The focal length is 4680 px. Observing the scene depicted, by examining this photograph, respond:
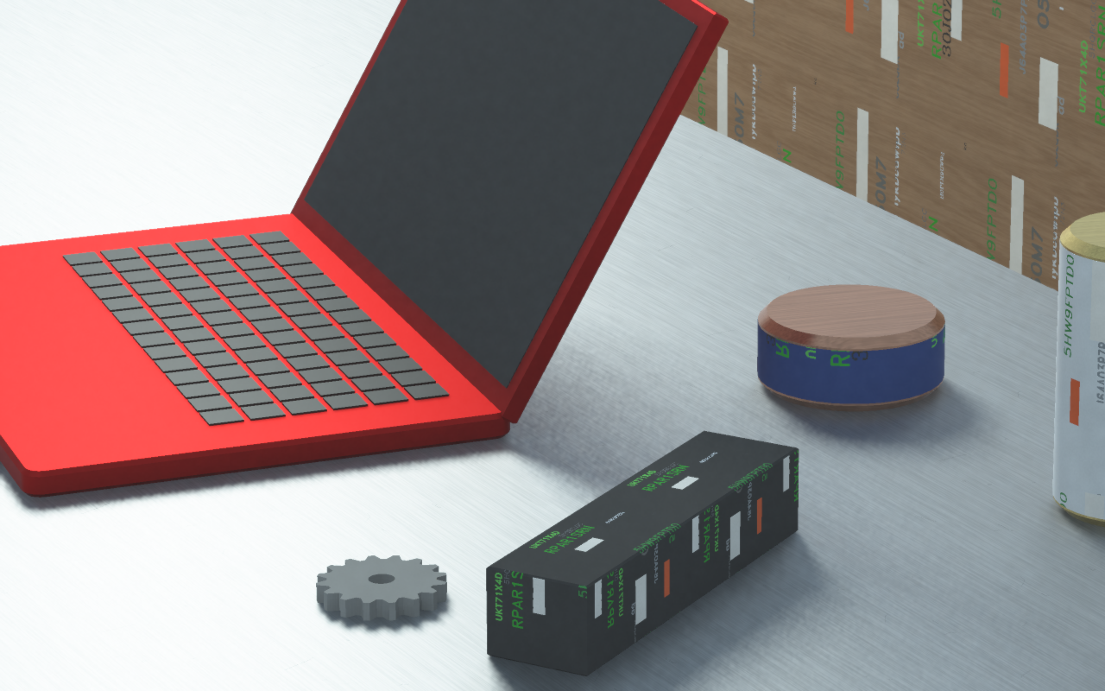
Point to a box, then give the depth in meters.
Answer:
[640, 553], 1.835 meters

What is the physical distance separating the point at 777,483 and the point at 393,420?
0.679 ft

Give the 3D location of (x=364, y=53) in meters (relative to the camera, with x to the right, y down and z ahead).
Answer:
(-0.108, -0.167, 2.690)

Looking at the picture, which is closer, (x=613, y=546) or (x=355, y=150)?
(x=613, y=546)

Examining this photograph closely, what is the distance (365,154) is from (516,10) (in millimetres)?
131

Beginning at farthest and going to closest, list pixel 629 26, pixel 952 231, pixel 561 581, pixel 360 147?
pixel 952 231 > pixel 360 147 > pixel 629 26 > pixel 561 581

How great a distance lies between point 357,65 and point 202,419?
2.088ft

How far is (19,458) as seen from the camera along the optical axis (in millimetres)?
2016

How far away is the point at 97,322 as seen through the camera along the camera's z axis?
2191mm

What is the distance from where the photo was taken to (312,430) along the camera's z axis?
2047mm

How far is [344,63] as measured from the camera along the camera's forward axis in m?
2.671

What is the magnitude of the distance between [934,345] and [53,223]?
0.510 m

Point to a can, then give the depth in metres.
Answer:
(850,347), 2.087 metres

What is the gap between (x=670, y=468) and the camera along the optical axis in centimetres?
192.3

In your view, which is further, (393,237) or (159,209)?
(159,209)

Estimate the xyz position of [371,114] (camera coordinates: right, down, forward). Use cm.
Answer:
(-8.9, -11.4, 231.6)

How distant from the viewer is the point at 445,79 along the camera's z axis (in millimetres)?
2256

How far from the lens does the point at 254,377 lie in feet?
6.937

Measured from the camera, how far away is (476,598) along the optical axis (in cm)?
189.1
